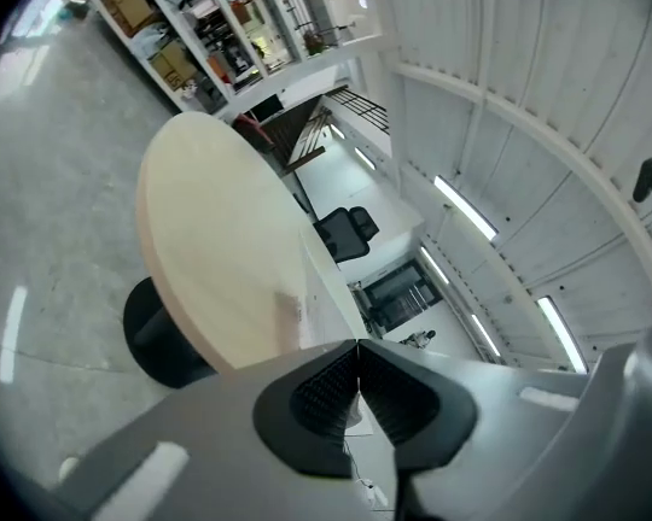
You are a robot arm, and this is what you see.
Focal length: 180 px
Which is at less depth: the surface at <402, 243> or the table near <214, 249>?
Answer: table near <214, 249>
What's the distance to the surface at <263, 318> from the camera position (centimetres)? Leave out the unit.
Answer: 23.8
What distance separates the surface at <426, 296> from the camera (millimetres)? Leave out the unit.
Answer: 4450
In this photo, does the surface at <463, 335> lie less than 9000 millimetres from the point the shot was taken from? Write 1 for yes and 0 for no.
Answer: 1
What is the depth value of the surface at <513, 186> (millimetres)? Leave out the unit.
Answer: 1332
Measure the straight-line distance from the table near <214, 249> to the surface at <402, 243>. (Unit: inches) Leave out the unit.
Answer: 187.6
